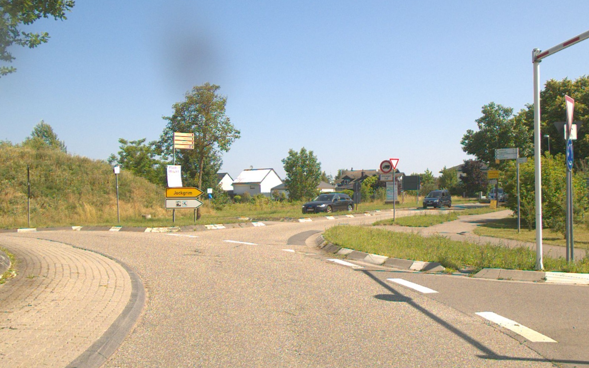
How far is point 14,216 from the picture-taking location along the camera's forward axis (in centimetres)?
3301

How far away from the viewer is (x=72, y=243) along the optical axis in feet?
52.3

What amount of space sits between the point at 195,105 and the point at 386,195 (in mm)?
42452

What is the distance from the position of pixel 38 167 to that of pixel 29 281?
31809 mm

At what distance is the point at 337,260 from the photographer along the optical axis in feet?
42.9

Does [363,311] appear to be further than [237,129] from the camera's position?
No

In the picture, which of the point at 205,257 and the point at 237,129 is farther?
the point at 237,129

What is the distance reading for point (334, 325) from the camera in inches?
267

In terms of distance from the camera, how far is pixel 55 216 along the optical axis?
34264 millimetres

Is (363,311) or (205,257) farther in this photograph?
(205,257)

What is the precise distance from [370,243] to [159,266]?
557cm

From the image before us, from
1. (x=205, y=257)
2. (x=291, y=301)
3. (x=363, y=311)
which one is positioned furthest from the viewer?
(x=205, y=257)

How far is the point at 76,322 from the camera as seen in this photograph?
652cm

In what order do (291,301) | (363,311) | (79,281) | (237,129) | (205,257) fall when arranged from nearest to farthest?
(363,311) < (291,301) < (79,281) < (205,257) < (237,129)

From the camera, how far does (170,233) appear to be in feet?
67.8

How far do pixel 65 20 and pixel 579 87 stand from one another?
56.1m

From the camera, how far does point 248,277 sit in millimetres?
10527

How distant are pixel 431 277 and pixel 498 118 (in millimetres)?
43324

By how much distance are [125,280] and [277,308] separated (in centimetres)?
304

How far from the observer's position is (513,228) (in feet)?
87.4

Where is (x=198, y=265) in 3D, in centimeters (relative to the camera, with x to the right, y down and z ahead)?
(-192, 155, 1203)

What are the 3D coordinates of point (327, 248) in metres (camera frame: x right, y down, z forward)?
(0.89, 1.63, 15.99)

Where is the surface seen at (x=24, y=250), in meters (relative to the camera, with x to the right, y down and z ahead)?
(-5.81, 1.37, 13.02)
